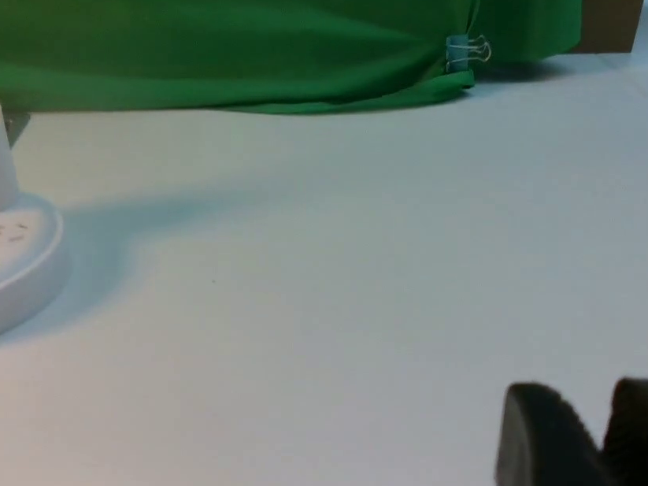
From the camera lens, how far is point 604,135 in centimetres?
58.5

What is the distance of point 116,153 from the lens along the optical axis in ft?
1.82

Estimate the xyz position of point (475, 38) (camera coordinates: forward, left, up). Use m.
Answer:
(0.649, -0.137, 0.185)

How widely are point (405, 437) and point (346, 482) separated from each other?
0.04 meters

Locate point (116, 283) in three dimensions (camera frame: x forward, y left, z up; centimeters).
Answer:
(41.1, 12.0, -2.4)

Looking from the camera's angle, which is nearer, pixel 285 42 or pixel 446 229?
pixel 446 229

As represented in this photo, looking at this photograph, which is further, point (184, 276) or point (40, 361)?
point (184, 276)

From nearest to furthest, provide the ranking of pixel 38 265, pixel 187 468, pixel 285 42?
pixel 187 468, pixel 38 265, pixel 285 42

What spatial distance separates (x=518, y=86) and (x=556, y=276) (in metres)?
0.31

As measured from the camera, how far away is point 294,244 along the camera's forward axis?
44.7 cm

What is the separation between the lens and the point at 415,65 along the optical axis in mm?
633

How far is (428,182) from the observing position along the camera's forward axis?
515 millimetres

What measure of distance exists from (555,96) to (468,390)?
39.7 centimetres

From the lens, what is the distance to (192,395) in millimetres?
337

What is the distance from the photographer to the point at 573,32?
2.197ft

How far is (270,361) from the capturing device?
35.7 cm

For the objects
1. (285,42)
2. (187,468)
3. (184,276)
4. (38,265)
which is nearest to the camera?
(187,468)

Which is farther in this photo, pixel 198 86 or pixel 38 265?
pixel 198 86

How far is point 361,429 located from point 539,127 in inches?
14.50

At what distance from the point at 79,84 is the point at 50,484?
403 millimetres

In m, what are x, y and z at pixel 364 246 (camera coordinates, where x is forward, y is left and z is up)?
(0.444, -0.025, -0.002)

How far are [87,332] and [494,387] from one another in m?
0.21

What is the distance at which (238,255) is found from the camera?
437 millimetres
